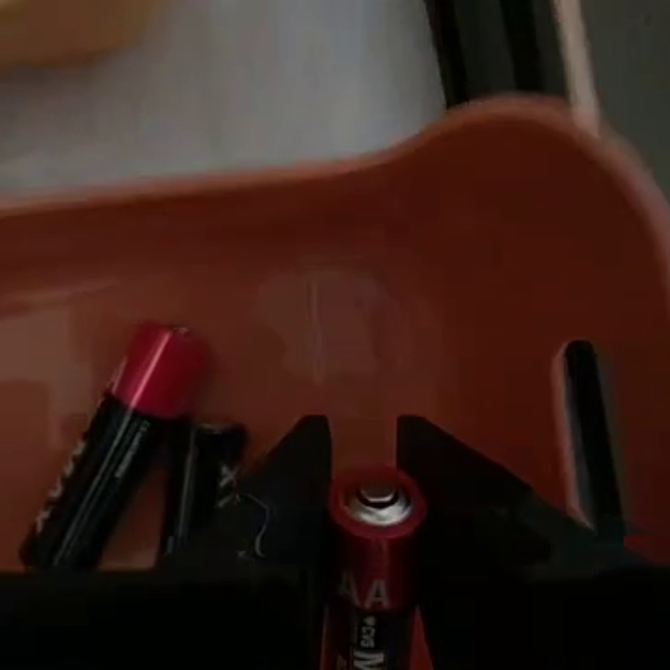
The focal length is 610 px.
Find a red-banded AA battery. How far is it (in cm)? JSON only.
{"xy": [136, 421], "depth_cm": 11.3}
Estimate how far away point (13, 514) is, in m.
0.119
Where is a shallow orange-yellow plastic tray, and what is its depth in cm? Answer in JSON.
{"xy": [389, 280], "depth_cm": 13.0}
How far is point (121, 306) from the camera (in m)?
0.119
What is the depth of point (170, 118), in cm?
12.4
